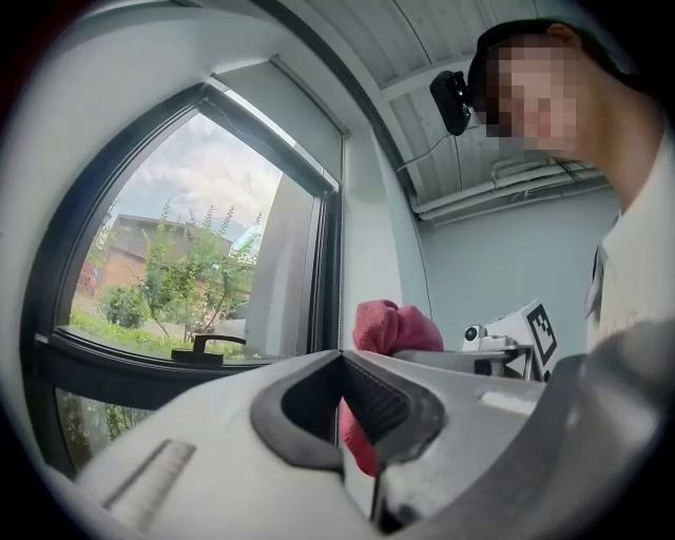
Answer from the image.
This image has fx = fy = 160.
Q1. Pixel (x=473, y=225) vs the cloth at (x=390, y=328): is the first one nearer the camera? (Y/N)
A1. N

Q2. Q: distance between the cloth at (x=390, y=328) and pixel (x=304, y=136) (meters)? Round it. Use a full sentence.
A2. The distance of the cloth at (x=390, y=328) from pixel (x=304, y=136) is about 0.85 m.

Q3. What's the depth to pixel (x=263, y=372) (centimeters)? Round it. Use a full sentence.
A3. Pixel (x=263, y=372) lies at roughly 7 cm from the camera.

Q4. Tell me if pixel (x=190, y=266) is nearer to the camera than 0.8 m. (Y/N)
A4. N

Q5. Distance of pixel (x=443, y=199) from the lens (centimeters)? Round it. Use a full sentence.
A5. Seen from the camera, pixel (x=443, y=199) lies at a depth of 152 cm.

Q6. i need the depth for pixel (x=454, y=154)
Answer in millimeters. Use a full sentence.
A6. Along the camera's viewing axis, pixel (x=454, y=154) is 1294 mm out.

